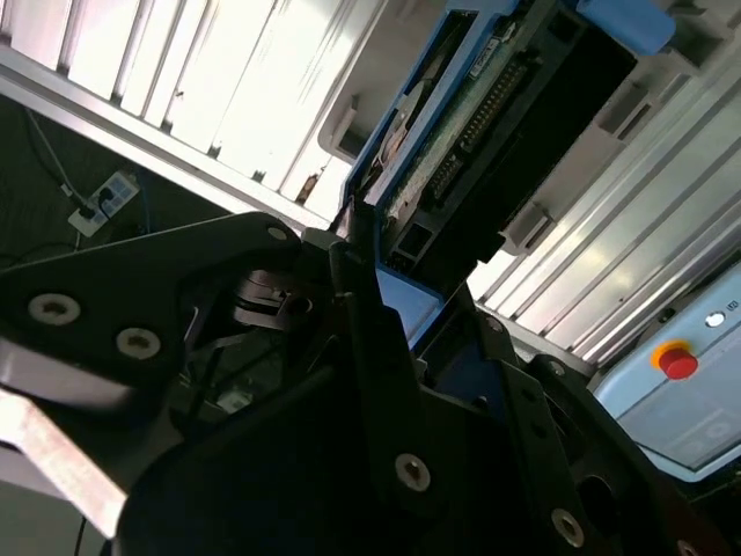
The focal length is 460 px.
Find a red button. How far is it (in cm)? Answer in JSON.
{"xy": [677, 364], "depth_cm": 41.5}
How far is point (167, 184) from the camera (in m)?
1.245
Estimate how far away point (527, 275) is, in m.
0.435
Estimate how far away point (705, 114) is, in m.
0.357
